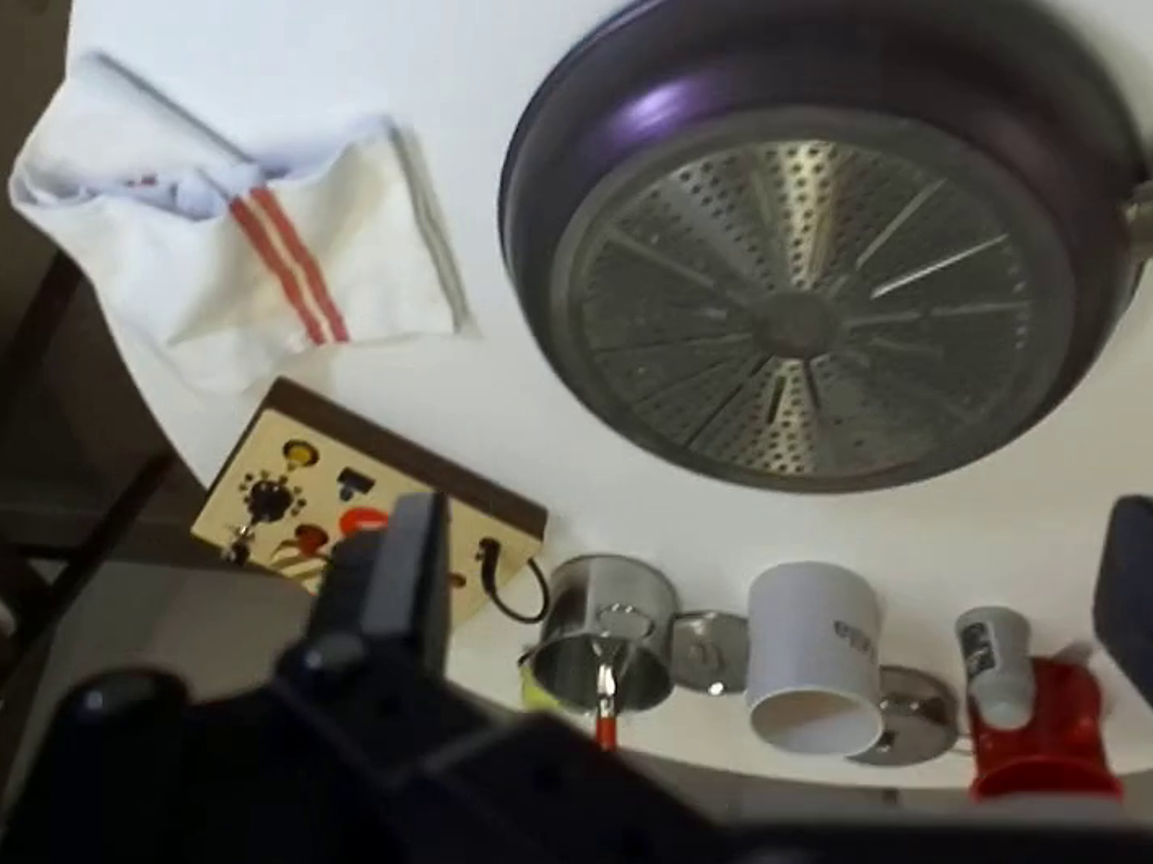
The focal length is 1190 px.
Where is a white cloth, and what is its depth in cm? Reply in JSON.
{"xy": [252, 260], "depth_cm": 61.9}
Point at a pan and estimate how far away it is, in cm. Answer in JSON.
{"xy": [837, 216], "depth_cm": 50.7}
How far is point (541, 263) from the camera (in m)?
0.563
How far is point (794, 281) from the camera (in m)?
0.536
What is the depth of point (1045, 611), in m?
0.770
